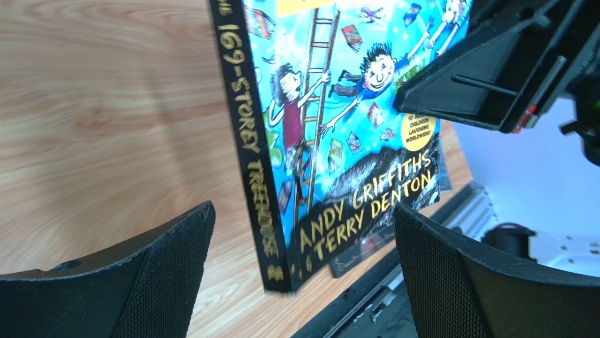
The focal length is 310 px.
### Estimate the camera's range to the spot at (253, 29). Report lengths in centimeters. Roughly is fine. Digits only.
12

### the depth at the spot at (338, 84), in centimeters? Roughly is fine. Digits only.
14

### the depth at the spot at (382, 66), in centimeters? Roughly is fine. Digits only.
15

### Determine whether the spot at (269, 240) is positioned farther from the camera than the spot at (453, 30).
nope

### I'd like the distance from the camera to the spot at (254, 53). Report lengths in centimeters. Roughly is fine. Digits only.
12

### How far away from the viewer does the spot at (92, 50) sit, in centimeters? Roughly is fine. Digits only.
27

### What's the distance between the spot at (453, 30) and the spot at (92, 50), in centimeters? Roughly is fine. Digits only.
30

